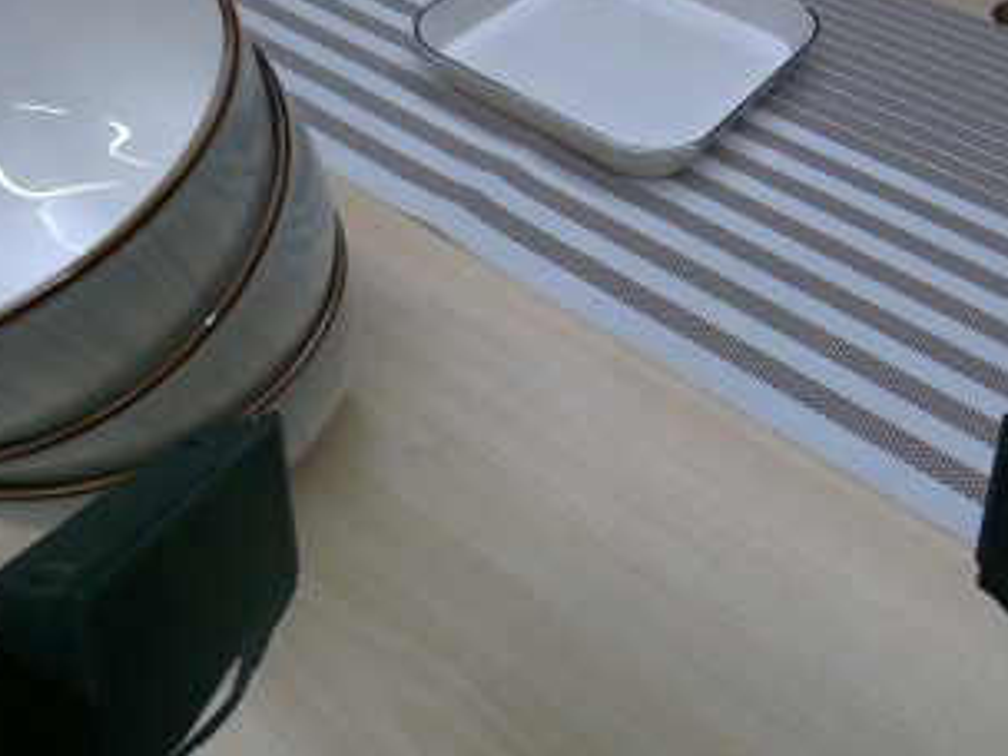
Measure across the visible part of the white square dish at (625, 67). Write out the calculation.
True size: about 14.8 cm
Edge pixels: (452, 82), (770, 82)
Apparent size = 770 - 452 = 318 px
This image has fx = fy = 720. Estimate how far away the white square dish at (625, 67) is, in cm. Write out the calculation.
Depth = focal length * true size / apparent size = 720 * 14.8 / 318 = 33.5 cm
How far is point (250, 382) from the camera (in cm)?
15.3
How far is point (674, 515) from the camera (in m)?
0.21
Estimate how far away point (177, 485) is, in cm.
6.9
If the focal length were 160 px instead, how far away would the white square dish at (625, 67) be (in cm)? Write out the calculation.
Depth = focal length * true size / apparent size = 160 * 14.8 / 318 = 7.4 cm
